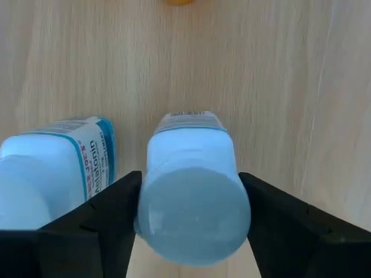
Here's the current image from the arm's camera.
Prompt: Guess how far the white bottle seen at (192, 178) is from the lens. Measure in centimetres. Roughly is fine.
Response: About 8 cm from the camera.

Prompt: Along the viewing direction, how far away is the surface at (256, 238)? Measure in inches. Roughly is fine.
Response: Somewhere near 3 in.

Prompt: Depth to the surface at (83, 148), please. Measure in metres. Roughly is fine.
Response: I'd estimate 0.12 m.

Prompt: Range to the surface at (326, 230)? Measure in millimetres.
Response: That's 60 mm.

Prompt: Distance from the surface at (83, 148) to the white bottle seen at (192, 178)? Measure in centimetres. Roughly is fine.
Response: Somewhere around 6 cm.

